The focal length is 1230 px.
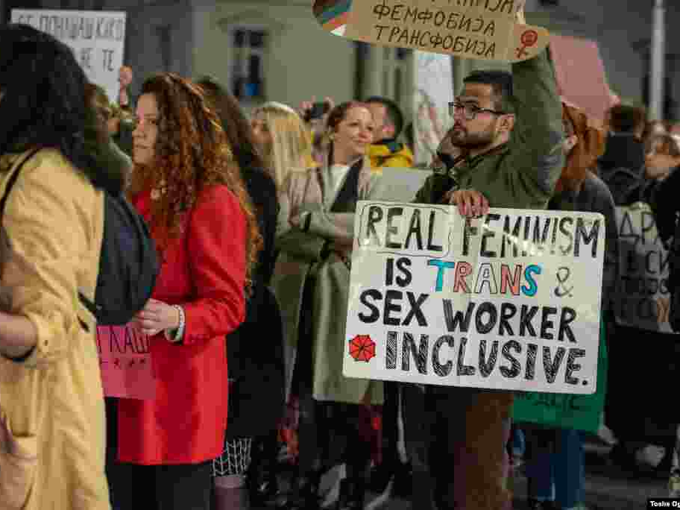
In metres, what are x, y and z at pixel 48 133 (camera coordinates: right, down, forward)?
(-0.71, -0.30, 3.01)

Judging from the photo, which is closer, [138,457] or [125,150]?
[138,457]

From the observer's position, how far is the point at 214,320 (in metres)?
3.79

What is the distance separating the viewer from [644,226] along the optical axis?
23.1ft

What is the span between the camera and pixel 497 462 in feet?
15.4

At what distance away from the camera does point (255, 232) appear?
4174 millimetres

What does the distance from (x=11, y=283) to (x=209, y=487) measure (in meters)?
1.35

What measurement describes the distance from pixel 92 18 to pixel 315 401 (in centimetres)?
239

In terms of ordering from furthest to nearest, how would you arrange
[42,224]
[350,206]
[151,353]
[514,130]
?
[350,206] → [514,130] → [151,353] → [42,224]

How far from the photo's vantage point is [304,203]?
6.32 metres

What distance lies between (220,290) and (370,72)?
16.3ft

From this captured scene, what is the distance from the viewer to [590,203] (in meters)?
6.15

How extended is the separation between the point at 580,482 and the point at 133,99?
9.67 feet

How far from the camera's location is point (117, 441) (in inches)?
150

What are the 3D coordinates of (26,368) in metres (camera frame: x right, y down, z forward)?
(-0.77, 0.28, 3.01)

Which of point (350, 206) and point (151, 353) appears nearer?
point (151, 353)

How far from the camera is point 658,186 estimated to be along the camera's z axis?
23.3 feet

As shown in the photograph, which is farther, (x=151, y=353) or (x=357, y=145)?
(x=357, y=145)

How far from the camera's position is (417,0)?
4358 mm

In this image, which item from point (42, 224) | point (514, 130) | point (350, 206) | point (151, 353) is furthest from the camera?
point (350, 206)

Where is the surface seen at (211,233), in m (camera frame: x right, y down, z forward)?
(-0.41, -0.07, 3.90)

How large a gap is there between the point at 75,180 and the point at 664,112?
21821 mm

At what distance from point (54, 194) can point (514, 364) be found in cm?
220
